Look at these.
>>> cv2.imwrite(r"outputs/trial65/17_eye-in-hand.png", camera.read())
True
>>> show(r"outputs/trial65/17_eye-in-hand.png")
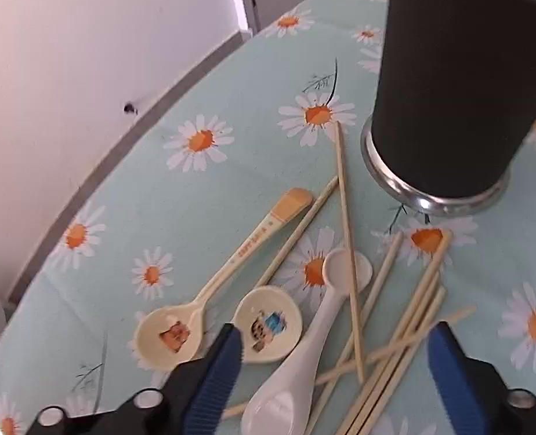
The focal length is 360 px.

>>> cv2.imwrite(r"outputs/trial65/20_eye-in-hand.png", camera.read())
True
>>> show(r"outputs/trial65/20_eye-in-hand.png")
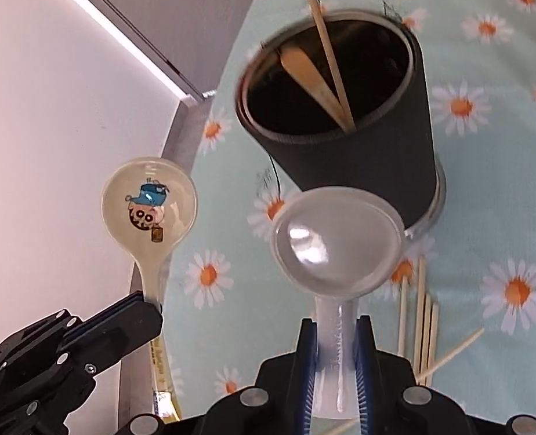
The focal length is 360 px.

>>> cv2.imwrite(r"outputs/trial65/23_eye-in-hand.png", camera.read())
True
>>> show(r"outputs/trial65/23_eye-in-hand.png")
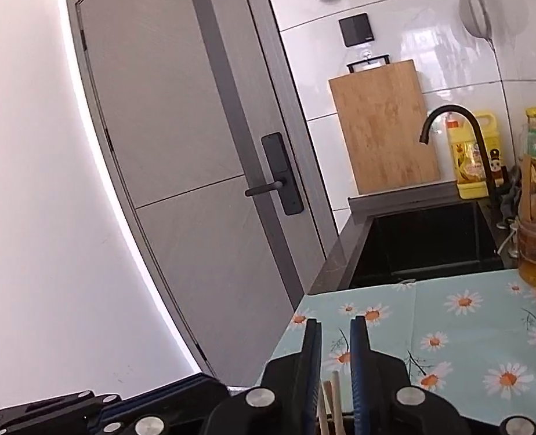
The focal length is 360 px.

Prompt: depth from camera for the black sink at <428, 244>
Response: 0.946 meters

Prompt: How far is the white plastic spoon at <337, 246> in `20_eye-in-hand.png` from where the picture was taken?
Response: 0.115 meters

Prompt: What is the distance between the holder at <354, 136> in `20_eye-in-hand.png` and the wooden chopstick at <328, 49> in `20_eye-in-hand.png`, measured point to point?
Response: 0.083 meters

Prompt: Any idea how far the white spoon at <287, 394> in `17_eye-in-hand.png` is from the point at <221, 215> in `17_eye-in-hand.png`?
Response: 0.123 meters

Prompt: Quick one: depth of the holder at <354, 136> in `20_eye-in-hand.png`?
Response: 0.157 meters

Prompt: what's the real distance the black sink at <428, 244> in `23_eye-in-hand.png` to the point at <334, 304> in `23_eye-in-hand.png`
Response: 0.475 meters

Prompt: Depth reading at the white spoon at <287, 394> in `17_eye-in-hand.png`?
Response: 0.160 meters

